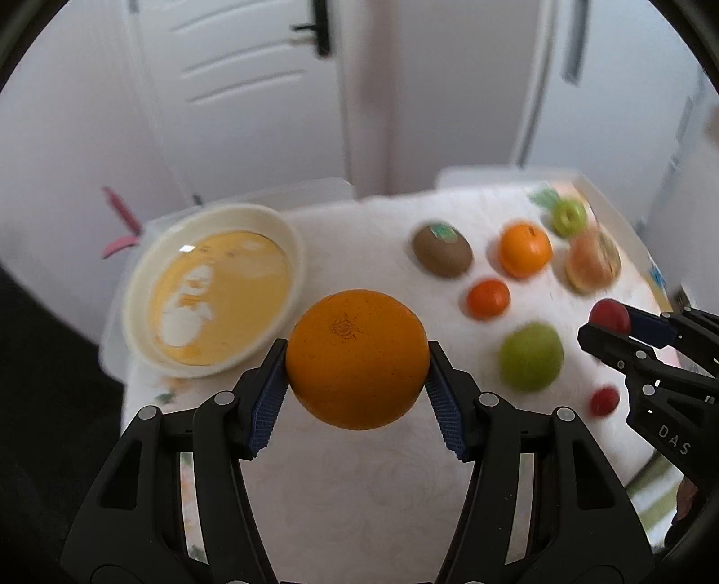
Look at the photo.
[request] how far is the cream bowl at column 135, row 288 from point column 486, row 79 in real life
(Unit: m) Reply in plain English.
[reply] Just about 0.608 meters.
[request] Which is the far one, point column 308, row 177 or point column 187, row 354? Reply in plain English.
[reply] The farther one is point column 308, row 177.
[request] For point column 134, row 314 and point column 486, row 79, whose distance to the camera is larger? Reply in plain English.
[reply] Point column 486, row 79 lies farther out.
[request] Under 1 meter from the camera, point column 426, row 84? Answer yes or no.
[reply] yes
